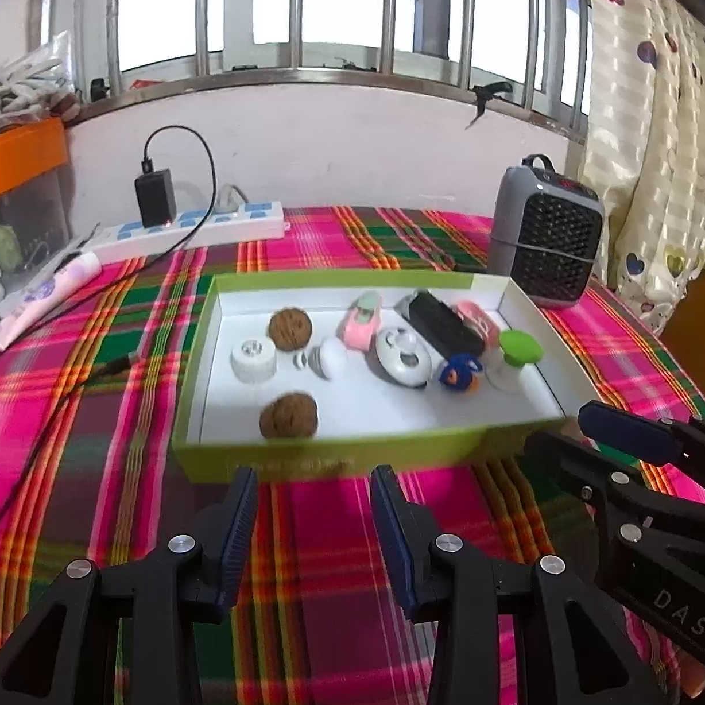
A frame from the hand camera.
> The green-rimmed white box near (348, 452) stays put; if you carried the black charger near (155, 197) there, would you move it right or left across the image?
right
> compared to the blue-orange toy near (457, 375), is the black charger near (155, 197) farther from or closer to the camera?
farther
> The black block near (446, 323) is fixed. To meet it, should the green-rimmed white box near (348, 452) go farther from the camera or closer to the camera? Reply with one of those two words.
farther
